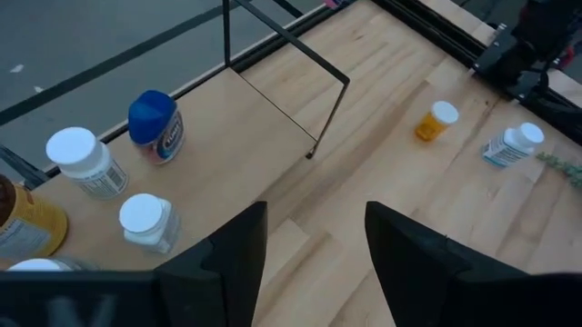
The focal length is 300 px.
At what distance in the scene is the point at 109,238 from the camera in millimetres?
345

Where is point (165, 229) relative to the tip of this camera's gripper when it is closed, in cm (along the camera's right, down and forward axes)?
(-14.5, 4.8, 20.1)

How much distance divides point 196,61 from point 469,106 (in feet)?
4.761

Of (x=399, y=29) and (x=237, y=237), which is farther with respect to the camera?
(x=399, y=29)

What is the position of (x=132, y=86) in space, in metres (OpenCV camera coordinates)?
(-0.826, -0.410, 1.503)

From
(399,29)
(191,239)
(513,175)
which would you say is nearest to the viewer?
(191,239)

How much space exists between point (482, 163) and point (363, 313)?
14.06 inches

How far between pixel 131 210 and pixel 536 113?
766 millimetres

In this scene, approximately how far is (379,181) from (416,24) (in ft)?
1.393

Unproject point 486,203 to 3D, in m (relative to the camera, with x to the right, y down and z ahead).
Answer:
(0.332, 0.063, 0.503)

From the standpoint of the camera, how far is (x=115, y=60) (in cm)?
155.9

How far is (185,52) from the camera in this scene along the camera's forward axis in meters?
1.657

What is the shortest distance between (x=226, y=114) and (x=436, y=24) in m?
0.560

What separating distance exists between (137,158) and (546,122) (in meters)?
0.778

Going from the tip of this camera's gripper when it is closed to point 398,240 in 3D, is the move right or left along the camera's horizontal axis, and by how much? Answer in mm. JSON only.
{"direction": "right", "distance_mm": 19}

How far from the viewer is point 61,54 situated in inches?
59.85

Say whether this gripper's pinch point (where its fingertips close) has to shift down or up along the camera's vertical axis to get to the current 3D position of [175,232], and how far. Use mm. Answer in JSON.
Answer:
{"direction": "down", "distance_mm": 59}

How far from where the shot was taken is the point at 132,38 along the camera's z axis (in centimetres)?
164.2

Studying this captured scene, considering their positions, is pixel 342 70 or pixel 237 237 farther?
pixel 342 70

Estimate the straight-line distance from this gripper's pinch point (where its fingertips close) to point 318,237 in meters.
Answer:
0.335

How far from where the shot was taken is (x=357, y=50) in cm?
62.3

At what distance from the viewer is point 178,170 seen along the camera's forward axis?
0.396m

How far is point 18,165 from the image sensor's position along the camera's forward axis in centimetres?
37.2

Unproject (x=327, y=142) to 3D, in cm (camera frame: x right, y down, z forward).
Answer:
(6.0, -4.2, 50.8)

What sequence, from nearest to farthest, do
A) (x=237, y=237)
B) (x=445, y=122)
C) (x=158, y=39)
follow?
(x=237, y=237)
(x=445, y=122)
(x=158, y=39)

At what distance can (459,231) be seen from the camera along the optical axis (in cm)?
47.2

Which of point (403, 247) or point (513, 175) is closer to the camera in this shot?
point (403, 247)
